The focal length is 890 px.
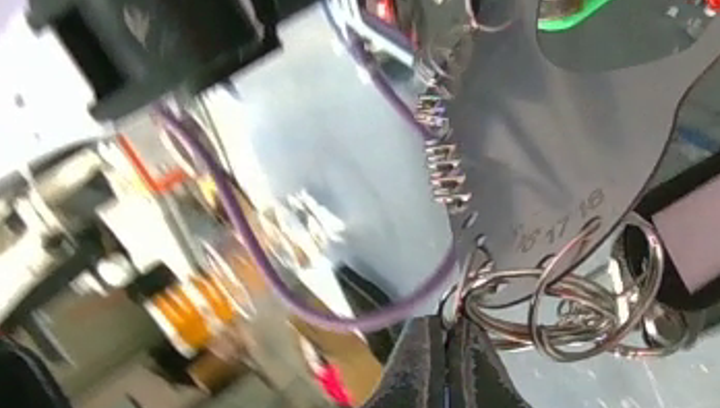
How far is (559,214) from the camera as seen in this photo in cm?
13.1

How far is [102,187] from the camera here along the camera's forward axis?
1.391 m

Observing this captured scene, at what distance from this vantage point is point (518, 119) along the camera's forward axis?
14.9 centimetres

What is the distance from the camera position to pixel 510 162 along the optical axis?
0.145 meters

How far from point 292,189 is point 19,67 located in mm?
426

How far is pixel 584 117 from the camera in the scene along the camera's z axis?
13.8 centimetres

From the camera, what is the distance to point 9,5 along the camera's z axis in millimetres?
712

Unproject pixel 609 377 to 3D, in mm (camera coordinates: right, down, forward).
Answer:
(148, 103, 512)

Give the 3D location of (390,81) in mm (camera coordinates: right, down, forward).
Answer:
(19, -71, 528)

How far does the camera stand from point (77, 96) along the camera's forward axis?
1.358 feet

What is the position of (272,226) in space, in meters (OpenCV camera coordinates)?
(-0.090, 0.025, 0.967)

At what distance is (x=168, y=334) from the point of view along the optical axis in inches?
191.71

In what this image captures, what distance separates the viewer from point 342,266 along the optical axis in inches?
31.52
